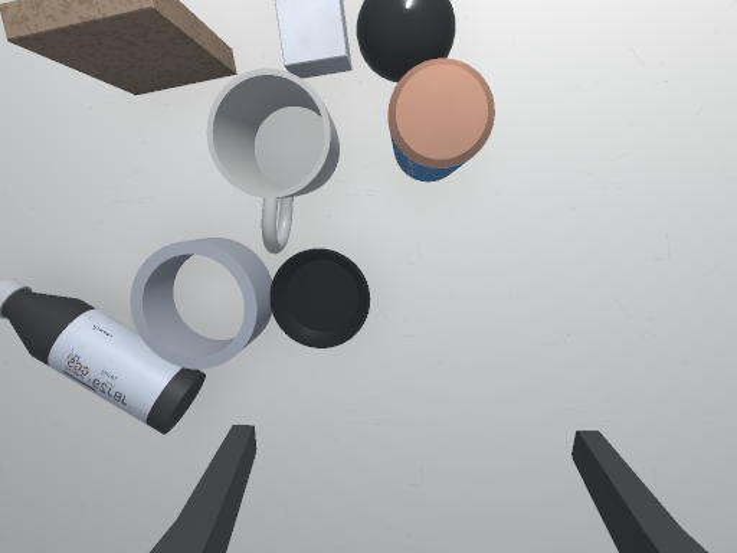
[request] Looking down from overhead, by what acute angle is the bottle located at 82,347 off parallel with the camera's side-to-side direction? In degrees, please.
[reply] 31
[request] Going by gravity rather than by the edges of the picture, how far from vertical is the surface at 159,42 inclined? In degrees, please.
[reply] 0
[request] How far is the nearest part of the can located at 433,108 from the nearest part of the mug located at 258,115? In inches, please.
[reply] 1.5
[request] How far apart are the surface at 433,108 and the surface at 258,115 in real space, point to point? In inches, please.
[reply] 6.7
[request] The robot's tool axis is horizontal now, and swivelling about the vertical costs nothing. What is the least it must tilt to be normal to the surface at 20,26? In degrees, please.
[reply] 90
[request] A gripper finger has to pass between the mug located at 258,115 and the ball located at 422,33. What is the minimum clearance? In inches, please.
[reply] 1.6
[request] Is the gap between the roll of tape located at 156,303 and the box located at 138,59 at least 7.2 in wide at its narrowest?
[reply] no
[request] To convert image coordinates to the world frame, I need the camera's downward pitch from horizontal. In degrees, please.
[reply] 81
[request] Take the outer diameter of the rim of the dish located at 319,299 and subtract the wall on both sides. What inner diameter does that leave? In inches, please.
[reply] 3.0
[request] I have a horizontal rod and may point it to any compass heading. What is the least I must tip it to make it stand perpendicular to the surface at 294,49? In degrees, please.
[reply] 90
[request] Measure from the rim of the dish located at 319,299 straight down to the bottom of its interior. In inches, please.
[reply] 0.5
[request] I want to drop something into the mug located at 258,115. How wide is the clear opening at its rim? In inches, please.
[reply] 2.8
